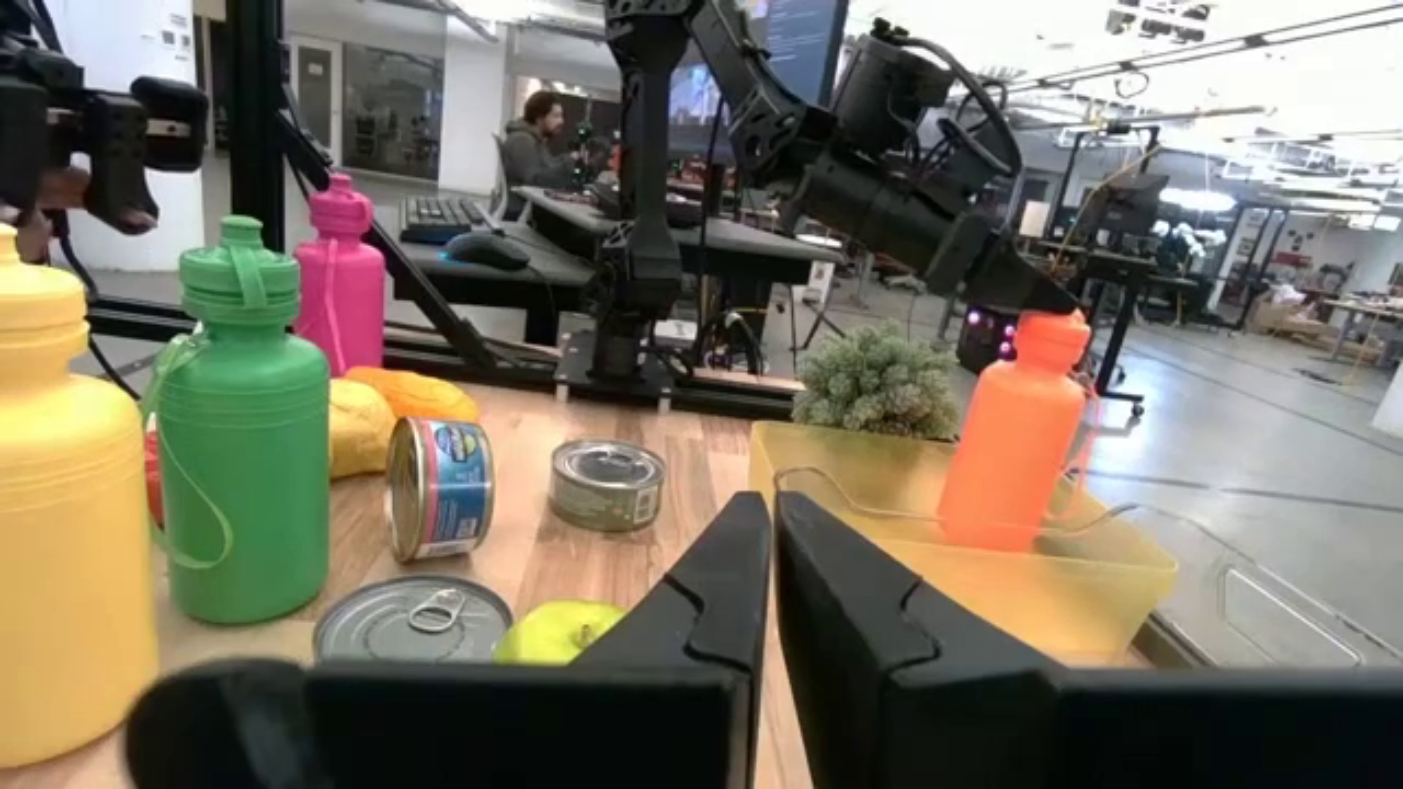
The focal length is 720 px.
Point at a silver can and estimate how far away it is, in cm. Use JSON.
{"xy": [606, 472], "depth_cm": 51.8}
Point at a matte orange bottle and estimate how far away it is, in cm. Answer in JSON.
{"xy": [1031, 402], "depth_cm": 49.1}
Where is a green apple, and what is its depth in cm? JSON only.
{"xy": [557, 632], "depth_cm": 29.5}
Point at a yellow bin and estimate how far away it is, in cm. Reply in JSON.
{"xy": [1068, 595], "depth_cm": 43.7}
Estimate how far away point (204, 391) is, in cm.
31.0
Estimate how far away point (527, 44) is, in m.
4.693
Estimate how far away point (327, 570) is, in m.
0.393
